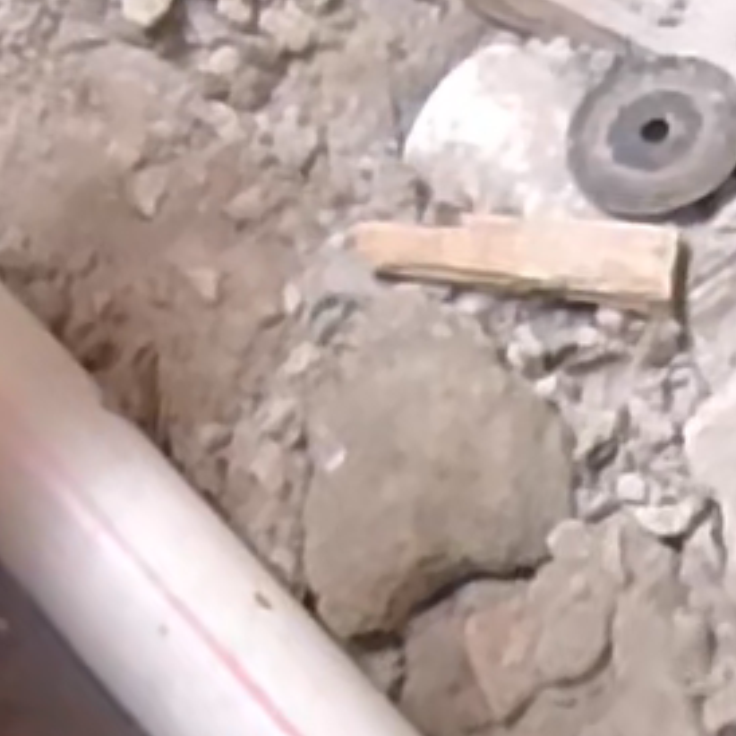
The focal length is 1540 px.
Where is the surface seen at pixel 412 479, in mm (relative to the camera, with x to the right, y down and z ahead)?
(20, 50, 701)

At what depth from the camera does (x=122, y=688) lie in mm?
715

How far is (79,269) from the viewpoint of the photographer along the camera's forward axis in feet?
2.628

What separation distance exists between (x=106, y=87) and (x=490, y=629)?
364 mm

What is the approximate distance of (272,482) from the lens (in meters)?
0.751

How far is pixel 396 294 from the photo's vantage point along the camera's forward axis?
739 mm

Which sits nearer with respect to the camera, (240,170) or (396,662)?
(396,662)

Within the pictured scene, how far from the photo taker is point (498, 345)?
2.370ft

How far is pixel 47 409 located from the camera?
2.411 ft

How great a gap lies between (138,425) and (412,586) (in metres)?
0.164

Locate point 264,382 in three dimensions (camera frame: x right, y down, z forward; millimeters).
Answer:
(-50, 7, 763)

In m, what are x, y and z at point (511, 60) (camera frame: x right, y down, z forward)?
(0.073, -0.157, 0.775)

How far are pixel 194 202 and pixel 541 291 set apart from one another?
0.206 m

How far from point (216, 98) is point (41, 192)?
10.7cm

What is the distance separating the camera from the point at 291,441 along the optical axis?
0.747 m

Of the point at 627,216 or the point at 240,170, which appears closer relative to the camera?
the point at 627,216

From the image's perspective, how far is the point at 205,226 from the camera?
2.676ft

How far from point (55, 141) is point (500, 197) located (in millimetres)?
245

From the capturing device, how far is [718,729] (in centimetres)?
62.5
